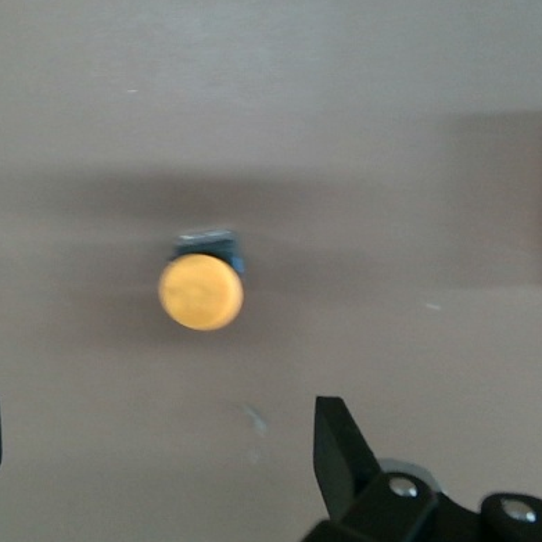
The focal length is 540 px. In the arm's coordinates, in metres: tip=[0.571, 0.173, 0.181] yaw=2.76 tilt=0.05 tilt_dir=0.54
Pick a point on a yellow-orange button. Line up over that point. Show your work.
Yellow-orange button: pixel (201, 291)
Where the gripper would land: (180, 299)
Gap right in the image ≈ 0.011 m
Gap up in the image ≈ 0.004 m
Image right, in the arm's axes = (cos(yaw), sin(yaw)) = (cos(2.76), sin(2.76)) = (-0.928, 0.372)
Image up, in the arm's axes = (-sin(yaw), cos(yaw)) = (-0.372, -0.928)
Move = gap right × image right + gap up × image up = 0.011 × (-0.928, 0.372) + 0.004 × (-0.372, -0.928) = (-0.012, 0.000) m
Target = tip + move = (0.571, 0.173) + (-0.012, 0.000) = (0.559, 0.173) m
Distance to move = √((-0.012)² + 0.000²) = 0.012 m
Already lined up (within 0.02 m)? 0.012 < 0.02, so yes
